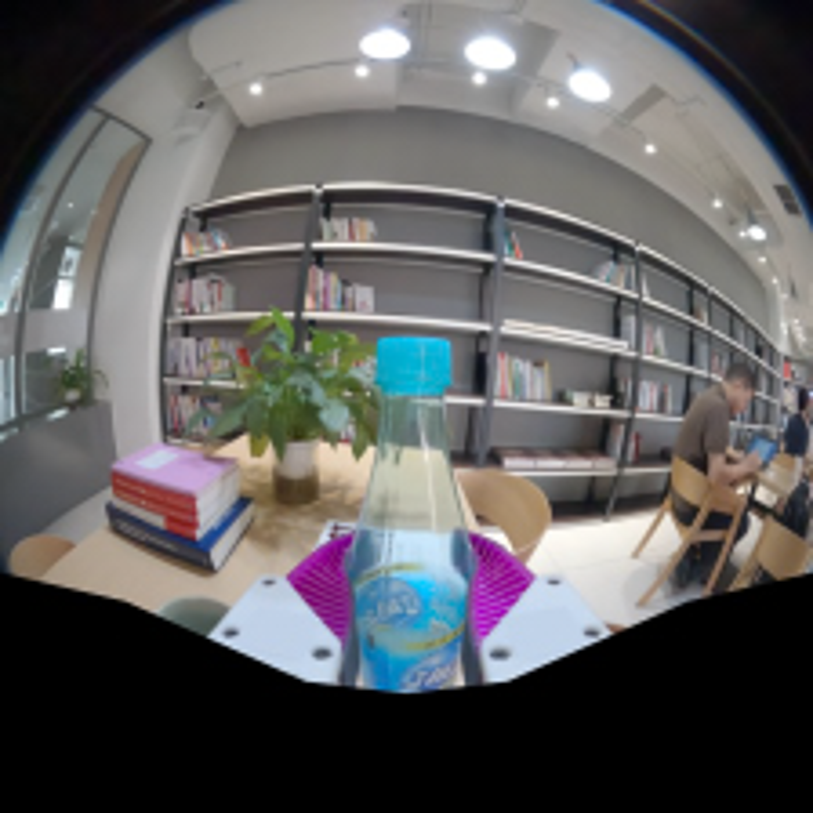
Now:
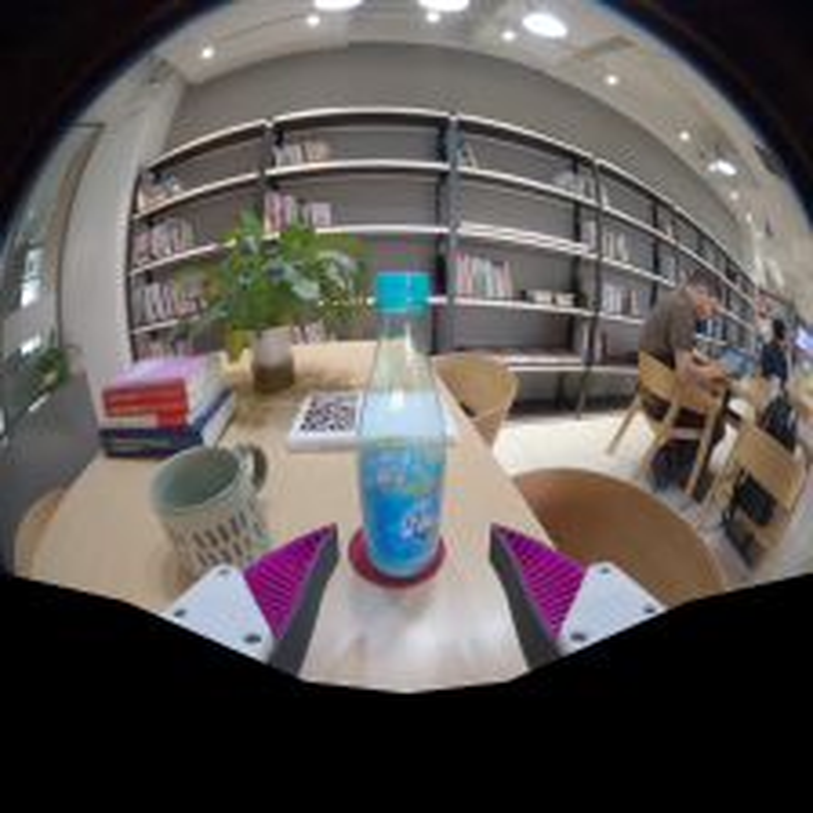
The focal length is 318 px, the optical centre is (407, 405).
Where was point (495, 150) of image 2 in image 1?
[540, 239]
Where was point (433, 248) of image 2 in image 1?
[474, 344]
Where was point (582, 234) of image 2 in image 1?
[622, 329]
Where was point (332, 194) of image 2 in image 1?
[376, 277]
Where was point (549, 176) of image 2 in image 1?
[592, 267]
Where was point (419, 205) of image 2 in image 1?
[462, 297]
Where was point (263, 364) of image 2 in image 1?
[284, 475]
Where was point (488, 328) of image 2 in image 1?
[523, 429]
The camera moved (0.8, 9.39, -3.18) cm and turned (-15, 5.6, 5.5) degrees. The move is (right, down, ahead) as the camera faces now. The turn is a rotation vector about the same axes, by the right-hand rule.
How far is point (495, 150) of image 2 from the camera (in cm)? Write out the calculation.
Match in image 1: (540, 239)
Lens distortion: too large to triangulate
Depth ≈ 159.4 cm
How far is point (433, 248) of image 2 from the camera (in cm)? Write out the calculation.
Match in image 1: (474, 344)
Lens distortion: too large to triangulate
Depth ≈ 187.4 cm
